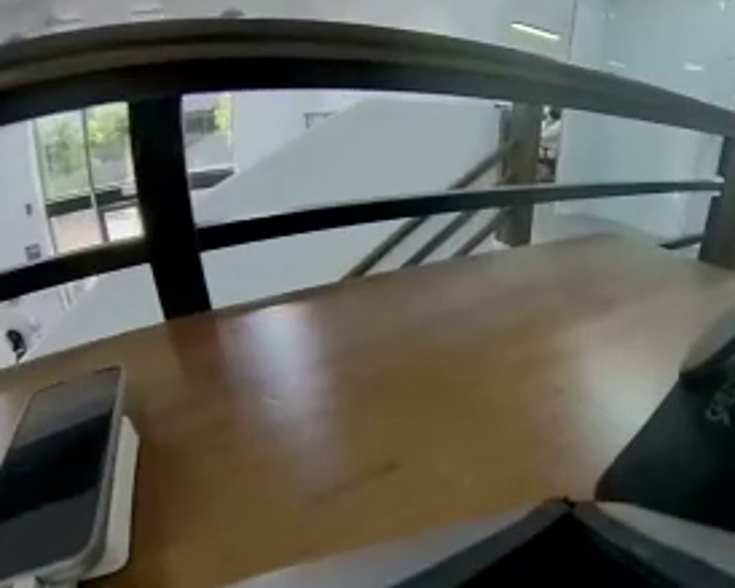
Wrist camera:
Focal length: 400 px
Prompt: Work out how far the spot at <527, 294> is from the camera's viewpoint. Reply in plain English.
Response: The spot at <527, 294> is at a depth of 432 millimetres.

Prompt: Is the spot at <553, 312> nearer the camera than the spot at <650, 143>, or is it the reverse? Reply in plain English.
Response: Comparing the spot at <553, 312> and the spot at <650, 143>, the smaller distance from the camera belongs to the spot at <553, 312>.

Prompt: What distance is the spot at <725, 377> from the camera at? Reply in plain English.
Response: The spot at <725, 377> has a depth from the camera of 152 millimetres.

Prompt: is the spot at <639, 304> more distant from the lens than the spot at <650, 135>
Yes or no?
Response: no

